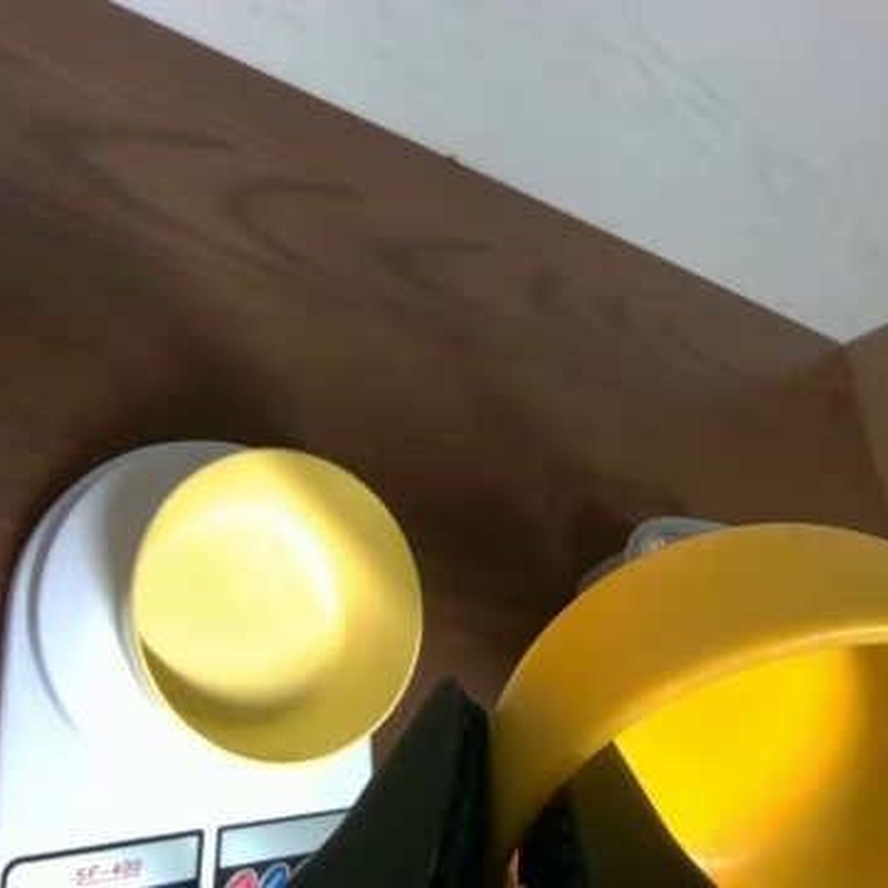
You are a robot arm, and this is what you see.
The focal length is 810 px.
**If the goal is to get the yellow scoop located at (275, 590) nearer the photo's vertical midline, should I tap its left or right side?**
left

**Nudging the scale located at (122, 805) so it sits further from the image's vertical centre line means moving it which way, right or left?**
left

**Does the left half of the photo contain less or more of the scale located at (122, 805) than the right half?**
more

